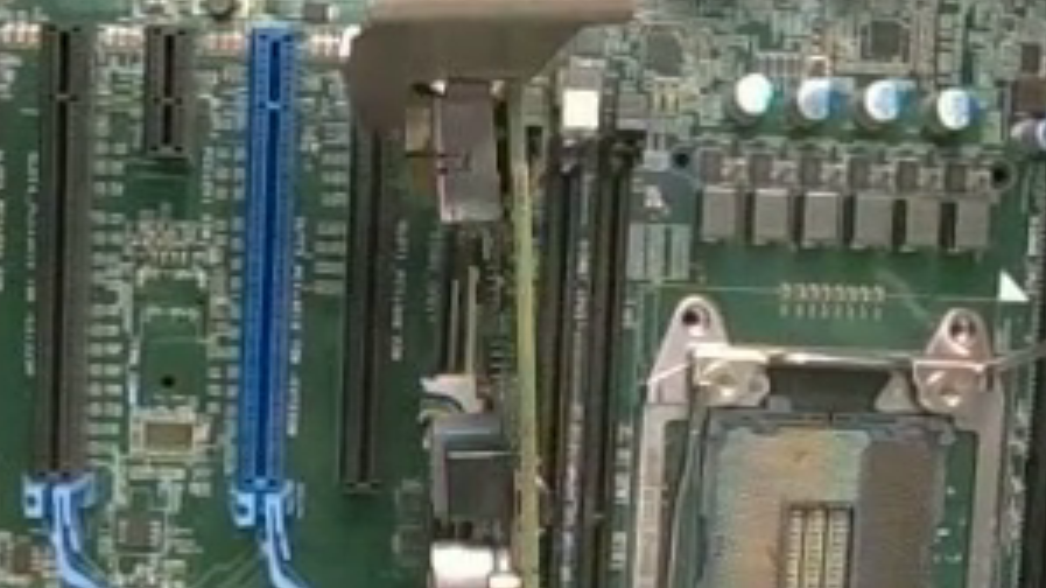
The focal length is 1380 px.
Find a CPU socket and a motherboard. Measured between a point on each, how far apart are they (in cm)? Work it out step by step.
CPU socket: at (795, 537), depth ≈ 28.5 cm
Motherboard: at (134, 400), depth ≈ 28.0 cm
Gap across the image ≈ 13.9 cm
Depth gap = 28.5 − 28.0 = 0.5 cm
Total distance = √(gap across the image² + depth gap²) = √(13.9² + 0.5²) = 13.9 cm
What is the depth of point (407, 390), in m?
0.280
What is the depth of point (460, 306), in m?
0.278
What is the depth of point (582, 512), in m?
0.283
